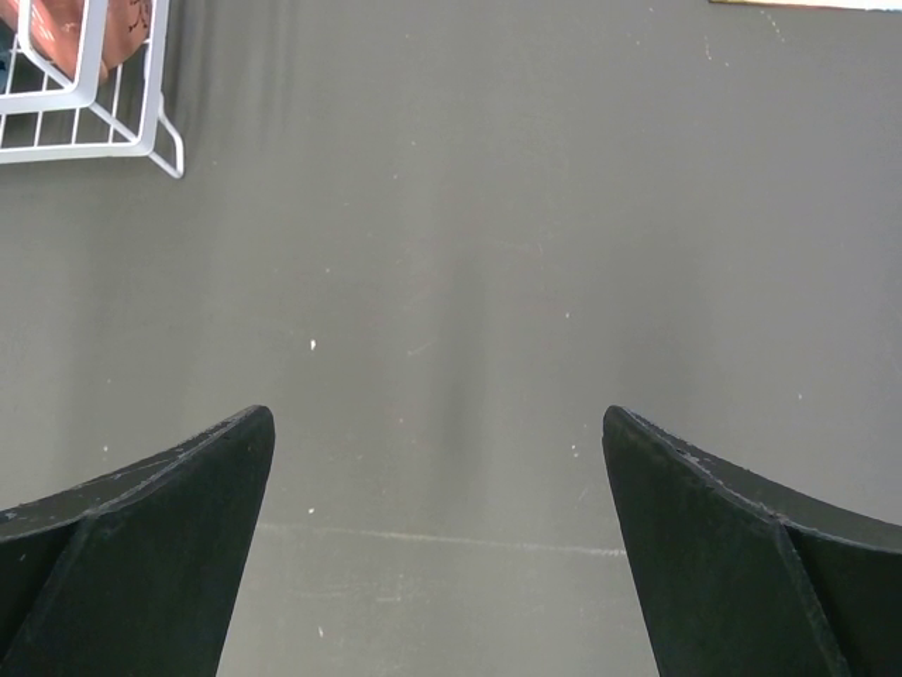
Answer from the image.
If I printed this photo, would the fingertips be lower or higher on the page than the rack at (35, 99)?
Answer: lower
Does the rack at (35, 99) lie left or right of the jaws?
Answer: left
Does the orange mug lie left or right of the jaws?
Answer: left
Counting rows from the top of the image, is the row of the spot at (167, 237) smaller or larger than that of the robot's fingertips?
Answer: smaller
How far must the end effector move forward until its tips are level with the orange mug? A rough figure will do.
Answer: 31 centimeters
